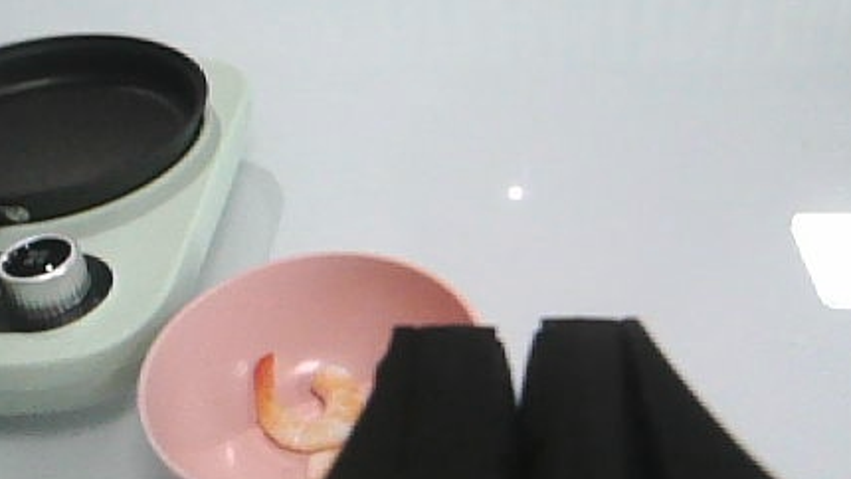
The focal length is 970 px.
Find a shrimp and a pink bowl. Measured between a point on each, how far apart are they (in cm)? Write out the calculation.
Shrimp: pixel (295, 430), depth ≈ 40.2 cm
Pink bowl: pixel (317, 309), depth ≈ 42.7 cm
Difference across the image ≈ 4.5 cm
Depth difference = 42.7 − 40.2 = 2.5 cm
Distance = √(difference across the image² + depth difference²) = √(4.5² + 2.5²) = 5.1 cm
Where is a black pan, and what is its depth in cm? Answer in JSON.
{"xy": [32, 131], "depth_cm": 52.2}
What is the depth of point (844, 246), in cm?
53.8
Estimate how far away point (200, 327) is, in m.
0.400
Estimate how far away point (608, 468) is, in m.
0.088
